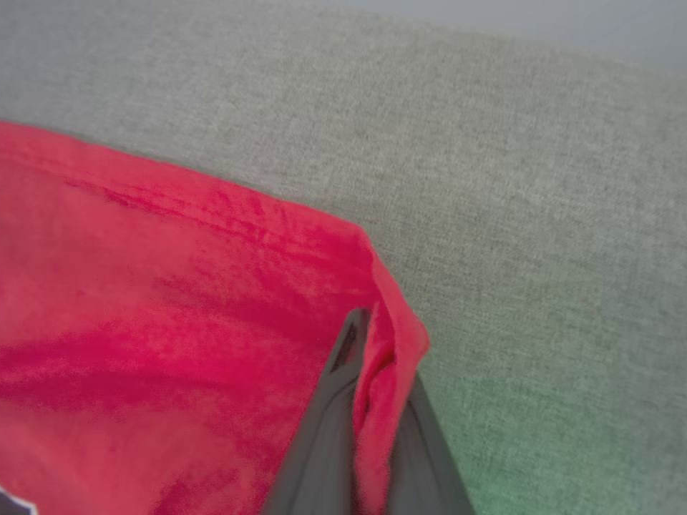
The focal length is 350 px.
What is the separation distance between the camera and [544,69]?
142mm

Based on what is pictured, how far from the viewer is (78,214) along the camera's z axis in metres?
0.15

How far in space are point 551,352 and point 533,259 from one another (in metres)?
0.04

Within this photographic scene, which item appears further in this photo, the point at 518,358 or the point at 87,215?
the point at 87,215

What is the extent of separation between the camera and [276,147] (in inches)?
6.36

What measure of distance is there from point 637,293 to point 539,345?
0.139 ft

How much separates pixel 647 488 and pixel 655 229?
0.09 meters

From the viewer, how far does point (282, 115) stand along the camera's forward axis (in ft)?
0.55

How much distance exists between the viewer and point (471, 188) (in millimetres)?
144

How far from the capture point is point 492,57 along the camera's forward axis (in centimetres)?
14.8

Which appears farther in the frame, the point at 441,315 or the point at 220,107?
the point at 220,107

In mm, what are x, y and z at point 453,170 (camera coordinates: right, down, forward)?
(46, -37, 148)

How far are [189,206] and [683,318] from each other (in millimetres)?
189

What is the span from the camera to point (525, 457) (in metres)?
0.12

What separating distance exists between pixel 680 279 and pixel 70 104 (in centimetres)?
28.4

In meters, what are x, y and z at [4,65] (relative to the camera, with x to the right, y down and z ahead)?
(-0.186, -0.106, 0.197)

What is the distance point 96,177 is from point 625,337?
22.4 cm

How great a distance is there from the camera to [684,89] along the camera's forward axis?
13.4cm

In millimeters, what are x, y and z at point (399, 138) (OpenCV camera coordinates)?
(25, -52, 156)

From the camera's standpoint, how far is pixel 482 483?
11.6 cm

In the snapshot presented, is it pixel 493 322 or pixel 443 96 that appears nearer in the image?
pixel 493 322
